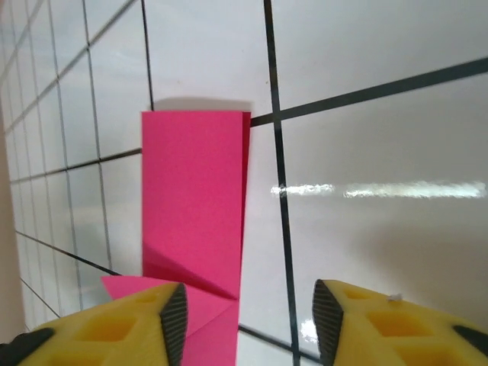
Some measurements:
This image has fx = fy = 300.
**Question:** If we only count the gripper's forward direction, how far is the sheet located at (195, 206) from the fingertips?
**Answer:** The forward offset of the sheet located at (195, 206) from the gripper's fingertips along the gripper's pointing direction is 0.078 m.

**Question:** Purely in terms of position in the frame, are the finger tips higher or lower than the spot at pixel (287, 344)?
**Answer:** In the frame, the finger tips appear higher than the spot at pixel (287, 344).

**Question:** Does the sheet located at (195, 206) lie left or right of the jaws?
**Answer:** Compared with the jaws, the sheet located at (195, 206) is off to the left.

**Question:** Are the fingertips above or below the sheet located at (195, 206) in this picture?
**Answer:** The fingertips appear below the sheet located at (195, 206) in the picture.

